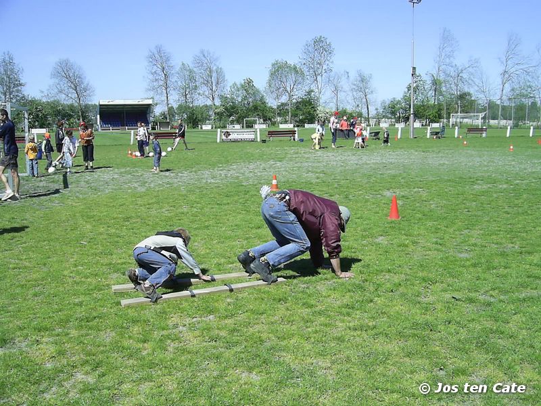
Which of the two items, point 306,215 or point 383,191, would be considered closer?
point 306,215

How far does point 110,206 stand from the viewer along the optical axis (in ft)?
41.1

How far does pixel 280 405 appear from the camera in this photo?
12.2 ft

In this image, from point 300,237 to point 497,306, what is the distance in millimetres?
2446

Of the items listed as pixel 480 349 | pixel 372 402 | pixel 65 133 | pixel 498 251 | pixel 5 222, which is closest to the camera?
pixel 372 402

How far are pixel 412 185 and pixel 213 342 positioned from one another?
38.2 feet

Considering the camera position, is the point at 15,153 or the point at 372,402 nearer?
the point at 372,402

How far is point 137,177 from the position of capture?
59.8 feet

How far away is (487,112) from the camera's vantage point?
188 feet

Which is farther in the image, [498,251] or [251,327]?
[498,251]

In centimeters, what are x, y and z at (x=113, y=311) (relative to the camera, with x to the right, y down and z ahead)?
(-179, 124, 562)

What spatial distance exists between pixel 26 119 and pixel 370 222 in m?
13.7

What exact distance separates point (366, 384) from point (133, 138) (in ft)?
138

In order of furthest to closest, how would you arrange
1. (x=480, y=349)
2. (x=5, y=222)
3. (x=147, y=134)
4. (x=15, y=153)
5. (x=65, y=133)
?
(x=147, y=134), (x=65, y=133), (x=15, y=153), (x=5, y=222), (x=480, y=349)

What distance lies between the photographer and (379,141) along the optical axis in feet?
131

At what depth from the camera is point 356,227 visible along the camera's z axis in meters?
9.73

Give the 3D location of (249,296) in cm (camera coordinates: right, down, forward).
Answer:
(-25, 116, 605)

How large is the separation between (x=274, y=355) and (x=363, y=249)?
402 centimetres

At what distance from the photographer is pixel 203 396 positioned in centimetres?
384

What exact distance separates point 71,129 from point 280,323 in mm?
18188

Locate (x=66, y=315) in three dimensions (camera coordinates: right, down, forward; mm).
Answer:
(-2277, 1258, 5477)

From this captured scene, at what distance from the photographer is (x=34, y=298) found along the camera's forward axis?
19.9 feet

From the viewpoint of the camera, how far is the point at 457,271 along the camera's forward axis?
685 centimetres
